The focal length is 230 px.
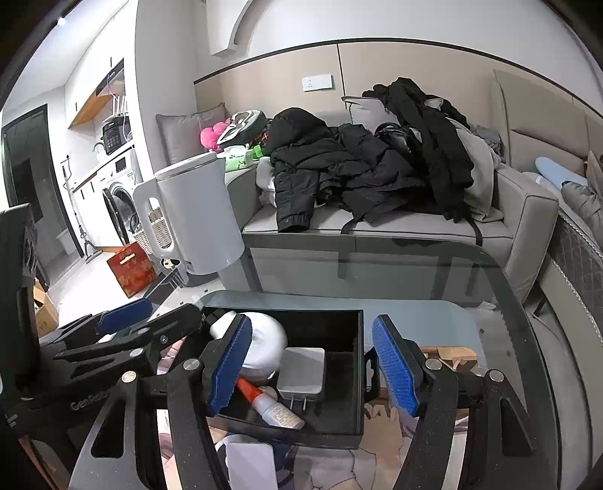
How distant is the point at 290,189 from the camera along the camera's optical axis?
0.80 metres

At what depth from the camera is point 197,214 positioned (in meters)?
0.38

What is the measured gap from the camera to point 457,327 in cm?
31.1

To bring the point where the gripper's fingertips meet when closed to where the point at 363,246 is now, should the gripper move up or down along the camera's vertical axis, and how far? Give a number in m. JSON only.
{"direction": "up", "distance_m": 0.065}

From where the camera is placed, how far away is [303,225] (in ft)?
2.32

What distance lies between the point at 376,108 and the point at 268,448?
108.7 cm

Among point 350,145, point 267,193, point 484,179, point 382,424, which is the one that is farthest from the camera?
point 267,193

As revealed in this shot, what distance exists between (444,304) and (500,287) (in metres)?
0.12

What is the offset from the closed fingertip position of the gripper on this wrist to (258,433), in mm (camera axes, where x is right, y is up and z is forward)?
(-44, -101, 14)

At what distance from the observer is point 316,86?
103.7 cm

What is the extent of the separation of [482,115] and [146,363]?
1.54m

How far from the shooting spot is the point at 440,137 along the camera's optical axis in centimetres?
56.1

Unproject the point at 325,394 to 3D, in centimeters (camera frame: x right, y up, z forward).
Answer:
(1.4, -13.4, 20.5)

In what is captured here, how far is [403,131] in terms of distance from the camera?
2.199 feet

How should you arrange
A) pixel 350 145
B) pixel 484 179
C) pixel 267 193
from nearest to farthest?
1. pixel 484 179
2. pixel 350 145
3. pixel 267 193

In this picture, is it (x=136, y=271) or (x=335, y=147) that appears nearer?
(x=335, y=147)

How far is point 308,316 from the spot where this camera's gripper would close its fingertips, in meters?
0.09

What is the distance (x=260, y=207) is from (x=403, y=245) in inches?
27.23

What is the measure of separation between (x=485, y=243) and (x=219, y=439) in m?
0.81

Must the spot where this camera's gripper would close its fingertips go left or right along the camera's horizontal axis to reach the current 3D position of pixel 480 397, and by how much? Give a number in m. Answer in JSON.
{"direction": "right", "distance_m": 0.061}

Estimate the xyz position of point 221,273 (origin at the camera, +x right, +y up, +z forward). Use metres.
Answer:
(-0.188, -0.026, 0.453)

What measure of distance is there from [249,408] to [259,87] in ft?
5.05

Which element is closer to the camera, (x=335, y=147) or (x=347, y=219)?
(x=347, y=219)

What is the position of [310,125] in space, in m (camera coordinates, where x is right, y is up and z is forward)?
(-0.008, 0.602, 0.903)

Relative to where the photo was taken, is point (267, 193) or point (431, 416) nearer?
point (431, 416)

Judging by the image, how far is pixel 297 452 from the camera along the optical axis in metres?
0.16

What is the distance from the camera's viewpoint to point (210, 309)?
234 millimetres
